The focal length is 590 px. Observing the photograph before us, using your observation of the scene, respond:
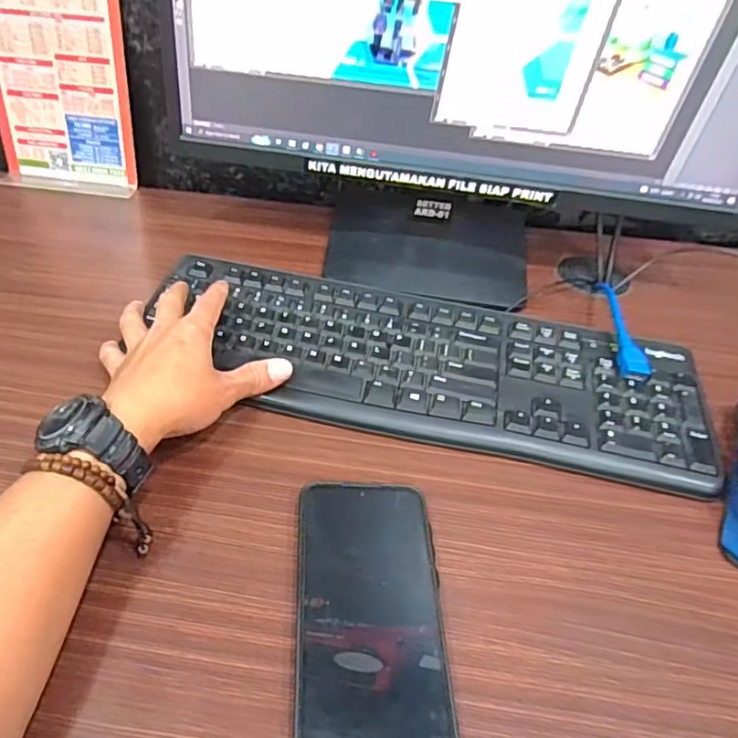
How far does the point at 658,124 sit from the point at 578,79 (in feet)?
0.245

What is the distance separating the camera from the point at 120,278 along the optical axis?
55.2 centimetres

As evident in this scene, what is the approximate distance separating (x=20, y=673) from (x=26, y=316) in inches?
13.19

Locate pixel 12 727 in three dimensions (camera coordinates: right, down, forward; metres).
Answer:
(-0.160, 0.161, 0.233)

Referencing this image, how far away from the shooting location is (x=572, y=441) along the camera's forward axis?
0.434 m

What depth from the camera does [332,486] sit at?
37.7 cm

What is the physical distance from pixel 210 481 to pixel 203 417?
0.149 feet

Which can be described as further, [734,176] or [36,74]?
[36,74]

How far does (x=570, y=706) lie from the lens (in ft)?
1.033

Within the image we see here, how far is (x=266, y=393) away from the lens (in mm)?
422

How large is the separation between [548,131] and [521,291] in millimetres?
134

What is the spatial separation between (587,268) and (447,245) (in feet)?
0.467

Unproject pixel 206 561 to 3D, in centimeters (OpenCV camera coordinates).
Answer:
(-10.0, 11.8, 34.1)

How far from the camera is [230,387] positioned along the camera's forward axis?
1.300 ft

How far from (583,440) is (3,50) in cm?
65.5

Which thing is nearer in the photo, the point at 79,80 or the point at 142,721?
the point at 142,721

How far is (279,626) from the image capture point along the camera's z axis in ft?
1.042

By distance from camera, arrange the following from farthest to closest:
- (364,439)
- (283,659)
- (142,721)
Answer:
(364,439) → (283,659) → (142,721)

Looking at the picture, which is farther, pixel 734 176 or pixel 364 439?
pixel 734 176

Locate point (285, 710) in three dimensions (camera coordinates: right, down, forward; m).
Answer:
(-0.044, 0.175, 0.287)

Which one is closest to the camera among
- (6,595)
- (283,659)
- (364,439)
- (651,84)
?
(6,595)

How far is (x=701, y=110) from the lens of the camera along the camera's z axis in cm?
50.8

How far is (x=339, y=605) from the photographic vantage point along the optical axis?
0.321 meters
